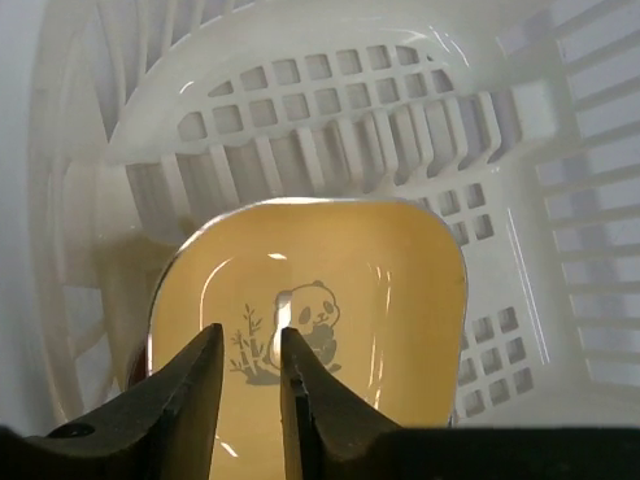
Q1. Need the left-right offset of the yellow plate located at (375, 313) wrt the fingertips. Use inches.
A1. 2.2 in to the right

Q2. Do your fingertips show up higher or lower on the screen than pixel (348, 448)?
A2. higher

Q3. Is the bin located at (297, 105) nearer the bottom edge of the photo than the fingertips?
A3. no

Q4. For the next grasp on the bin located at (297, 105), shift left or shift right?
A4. right

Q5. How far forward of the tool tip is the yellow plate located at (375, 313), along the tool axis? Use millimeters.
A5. 63 mm

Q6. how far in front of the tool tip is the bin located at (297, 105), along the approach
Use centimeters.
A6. 19.1 cm

